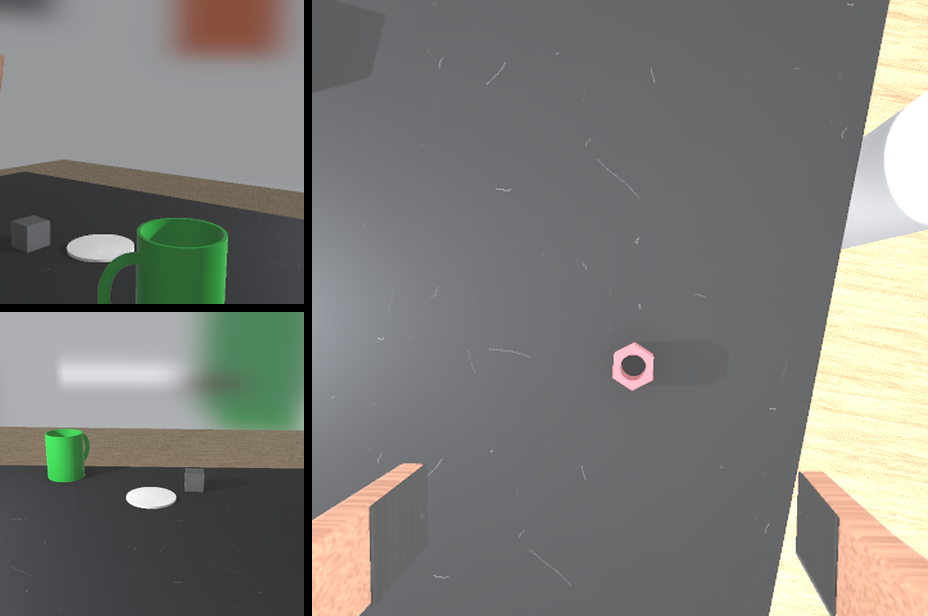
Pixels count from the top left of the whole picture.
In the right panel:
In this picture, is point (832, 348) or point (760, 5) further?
point (832, 348)

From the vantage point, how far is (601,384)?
26.3 cm

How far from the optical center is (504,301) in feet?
0.871

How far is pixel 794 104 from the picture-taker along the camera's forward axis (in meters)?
0.248

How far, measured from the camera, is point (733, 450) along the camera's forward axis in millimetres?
259

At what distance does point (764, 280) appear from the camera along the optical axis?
253mm

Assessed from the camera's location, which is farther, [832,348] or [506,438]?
[832,348]

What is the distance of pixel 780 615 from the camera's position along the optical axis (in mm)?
1133

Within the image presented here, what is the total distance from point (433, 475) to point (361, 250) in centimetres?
16.0

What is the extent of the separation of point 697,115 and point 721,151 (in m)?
0.029

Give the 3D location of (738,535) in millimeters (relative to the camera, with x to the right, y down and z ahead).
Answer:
(82, 156, 260)

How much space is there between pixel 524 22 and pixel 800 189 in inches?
8.36

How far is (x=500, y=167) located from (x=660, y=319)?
0.147 metres

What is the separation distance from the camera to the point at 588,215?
25.9cm

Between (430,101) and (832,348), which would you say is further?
(832,348)

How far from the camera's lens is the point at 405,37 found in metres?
0.263

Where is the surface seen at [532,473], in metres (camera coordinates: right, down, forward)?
(-0.060, 0.113, 0.268)
